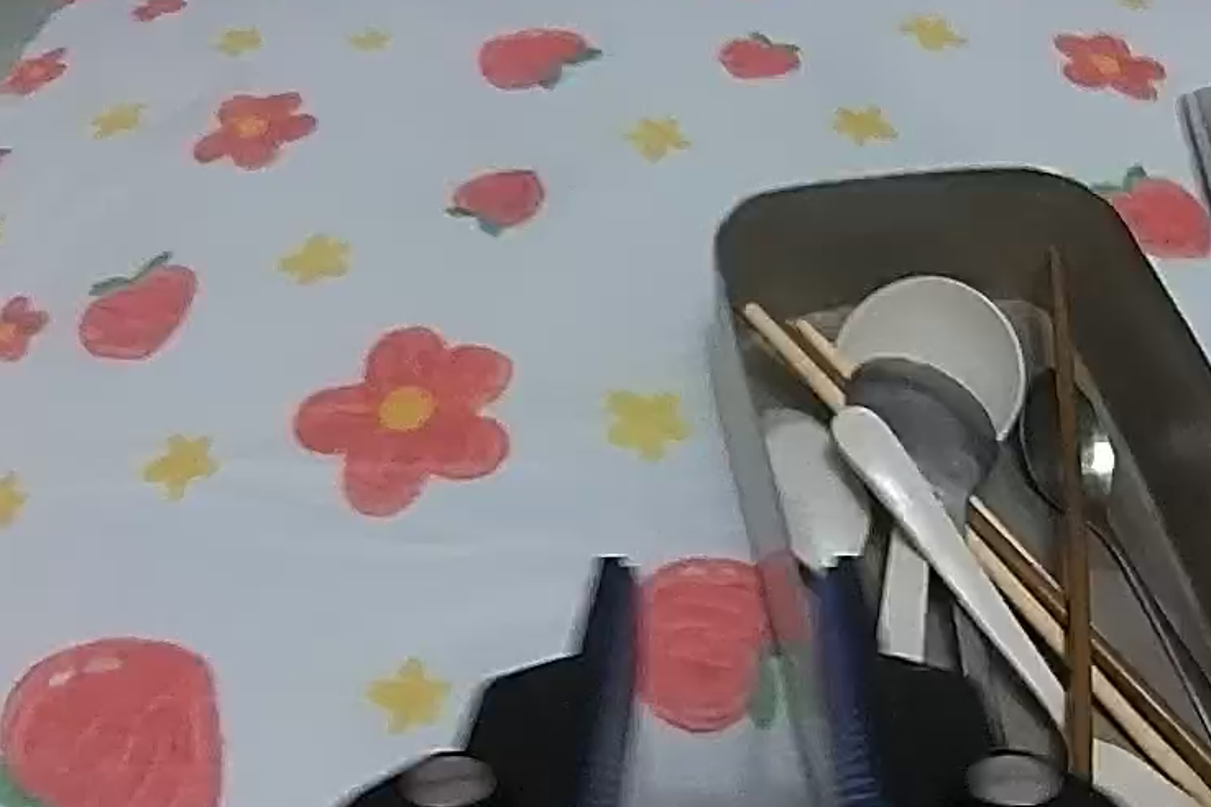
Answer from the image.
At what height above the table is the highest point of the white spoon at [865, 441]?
0.036 m
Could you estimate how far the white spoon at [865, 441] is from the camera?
0.251 m
